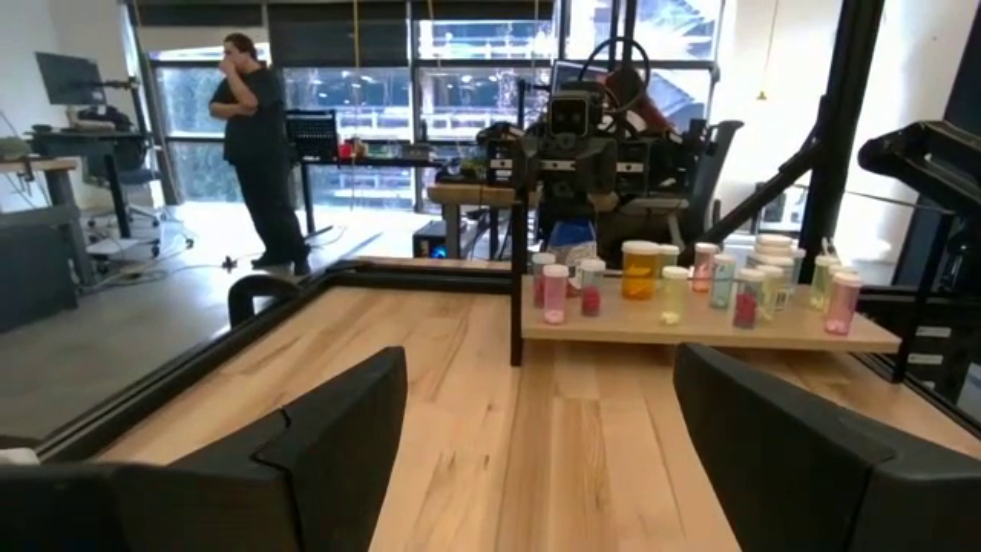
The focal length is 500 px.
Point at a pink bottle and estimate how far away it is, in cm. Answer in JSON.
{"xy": [846, 284], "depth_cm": 50.4}
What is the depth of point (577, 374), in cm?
52.7
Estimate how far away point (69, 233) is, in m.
3.133
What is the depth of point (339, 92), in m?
4.317
